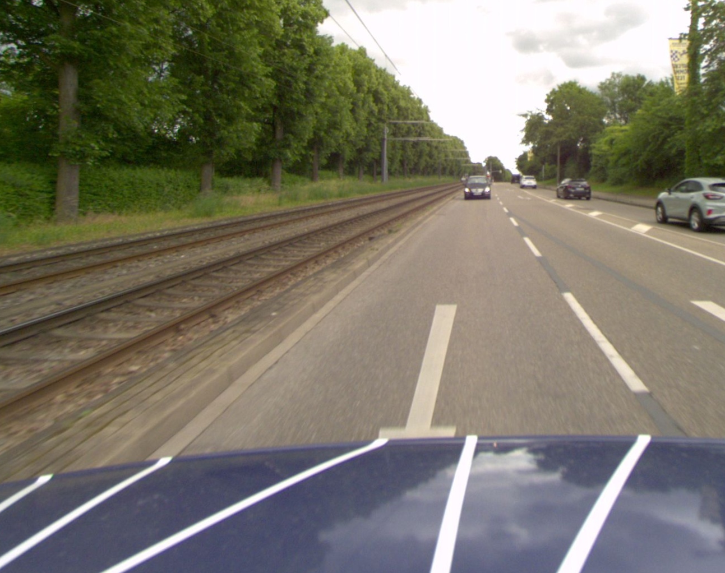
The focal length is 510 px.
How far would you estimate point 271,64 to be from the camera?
29.0m

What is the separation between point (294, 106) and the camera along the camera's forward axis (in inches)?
1214

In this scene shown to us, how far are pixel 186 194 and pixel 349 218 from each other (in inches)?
295

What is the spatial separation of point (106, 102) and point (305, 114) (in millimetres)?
15462

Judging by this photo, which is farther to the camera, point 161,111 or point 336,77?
point 336,77

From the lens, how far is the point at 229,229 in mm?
18070

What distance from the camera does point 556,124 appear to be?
58314 mm

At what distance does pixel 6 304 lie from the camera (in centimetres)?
879

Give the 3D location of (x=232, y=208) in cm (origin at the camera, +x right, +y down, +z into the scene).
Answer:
(-536, -349, 2357)

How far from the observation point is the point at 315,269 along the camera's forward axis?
10415mm

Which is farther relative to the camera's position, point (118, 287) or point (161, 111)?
point (161, 111)

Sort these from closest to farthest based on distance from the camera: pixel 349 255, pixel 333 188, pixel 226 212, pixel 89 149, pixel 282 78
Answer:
1. pixel 349 255
2. pixel 89 149
3. pixel 226 212
4. pixel 282 78
5. pixel 333 188

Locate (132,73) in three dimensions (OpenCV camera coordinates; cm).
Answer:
(-798, -765, 1920)

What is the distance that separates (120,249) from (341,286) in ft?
25.2

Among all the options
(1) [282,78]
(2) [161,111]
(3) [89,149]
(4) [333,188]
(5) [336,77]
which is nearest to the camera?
(3) [89,149]

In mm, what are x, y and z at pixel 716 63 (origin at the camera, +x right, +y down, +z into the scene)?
(16022, -9843, 19105)

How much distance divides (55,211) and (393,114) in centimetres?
4089

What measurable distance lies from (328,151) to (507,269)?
33381 mm

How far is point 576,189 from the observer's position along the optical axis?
2950 cm

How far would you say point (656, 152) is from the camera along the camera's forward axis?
92.6 feet

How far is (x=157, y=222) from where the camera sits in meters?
18.6

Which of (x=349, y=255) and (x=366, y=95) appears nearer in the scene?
(x=349, y=255)

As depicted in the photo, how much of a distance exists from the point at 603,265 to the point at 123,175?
18.1 meters
